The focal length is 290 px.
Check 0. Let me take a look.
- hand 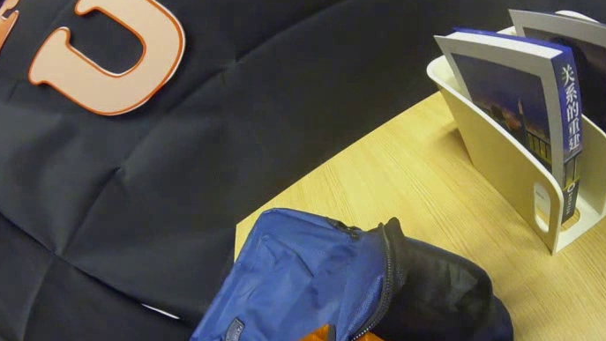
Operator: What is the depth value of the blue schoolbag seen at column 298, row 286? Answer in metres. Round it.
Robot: Around 0.34 m.
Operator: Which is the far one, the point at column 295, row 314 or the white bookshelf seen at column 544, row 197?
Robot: The point at column 295, row 314.
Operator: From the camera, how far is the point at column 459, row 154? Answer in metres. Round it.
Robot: Around 0.43 m.
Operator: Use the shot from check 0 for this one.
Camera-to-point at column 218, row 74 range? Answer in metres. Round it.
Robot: Around 0.48 m.
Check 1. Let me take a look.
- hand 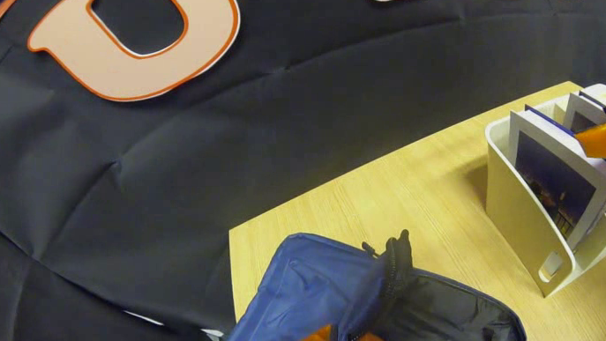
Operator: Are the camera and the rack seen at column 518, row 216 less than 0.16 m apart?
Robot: No.
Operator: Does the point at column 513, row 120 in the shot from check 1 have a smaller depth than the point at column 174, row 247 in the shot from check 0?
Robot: Yes.
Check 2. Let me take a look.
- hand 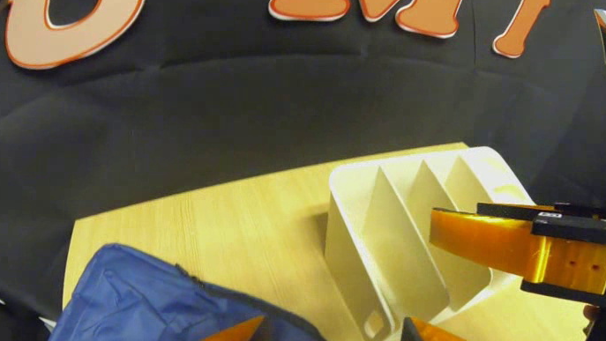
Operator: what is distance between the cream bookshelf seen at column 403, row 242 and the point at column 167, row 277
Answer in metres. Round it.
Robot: Around 0.34 m.
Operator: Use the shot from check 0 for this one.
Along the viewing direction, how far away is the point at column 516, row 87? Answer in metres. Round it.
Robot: Around 0.18 m.
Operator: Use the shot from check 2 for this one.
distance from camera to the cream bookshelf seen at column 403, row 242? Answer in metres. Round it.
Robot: Around 0.36 m.
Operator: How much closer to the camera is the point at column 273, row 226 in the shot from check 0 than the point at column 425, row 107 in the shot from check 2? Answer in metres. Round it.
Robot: 0.18 m.
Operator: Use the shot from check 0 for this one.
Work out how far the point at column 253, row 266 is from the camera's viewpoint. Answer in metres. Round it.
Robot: Around 0.39 m.
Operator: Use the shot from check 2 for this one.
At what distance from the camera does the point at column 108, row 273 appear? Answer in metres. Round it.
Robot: Around 0.31 m.
